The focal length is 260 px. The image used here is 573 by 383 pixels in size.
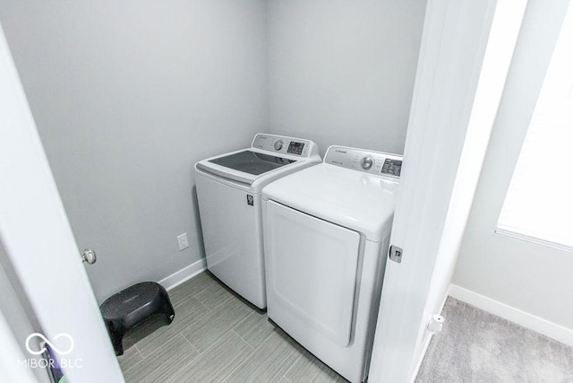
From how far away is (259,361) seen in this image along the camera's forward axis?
147 centimetres

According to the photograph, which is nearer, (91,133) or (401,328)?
(401,328)

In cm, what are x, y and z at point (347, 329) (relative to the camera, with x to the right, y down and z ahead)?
(28, 64, 120)

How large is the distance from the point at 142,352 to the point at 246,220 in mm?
989

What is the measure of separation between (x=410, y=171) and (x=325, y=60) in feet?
4.44

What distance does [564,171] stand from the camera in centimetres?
141

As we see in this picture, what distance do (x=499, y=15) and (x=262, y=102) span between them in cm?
177

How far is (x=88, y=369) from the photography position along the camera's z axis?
1.26 ft

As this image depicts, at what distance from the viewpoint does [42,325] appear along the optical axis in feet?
1.03

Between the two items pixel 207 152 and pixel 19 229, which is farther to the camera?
pixel 207 152

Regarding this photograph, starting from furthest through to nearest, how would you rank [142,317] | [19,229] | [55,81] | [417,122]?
[142,317], [55,81], [417,122], [19,229]

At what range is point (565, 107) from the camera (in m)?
1.34

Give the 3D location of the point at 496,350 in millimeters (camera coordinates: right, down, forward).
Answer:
(1244, 939, 1531)

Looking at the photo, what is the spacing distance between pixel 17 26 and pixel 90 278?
1324mm

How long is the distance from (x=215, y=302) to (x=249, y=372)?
591 mm

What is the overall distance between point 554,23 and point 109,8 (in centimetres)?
224

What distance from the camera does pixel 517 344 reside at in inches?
61.5

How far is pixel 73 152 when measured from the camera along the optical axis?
137 centimetres

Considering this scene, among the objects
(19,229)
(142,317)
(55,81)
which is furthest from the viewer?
(142,317)

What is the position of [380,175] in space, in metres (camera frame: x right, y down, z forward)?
(0.56, -0.10, 1.54)

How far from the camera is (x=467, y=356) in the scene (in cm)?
150

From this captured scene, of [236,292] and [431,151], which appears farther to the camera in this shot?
[236,292]

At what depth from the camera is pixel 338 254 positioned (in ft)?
3.66
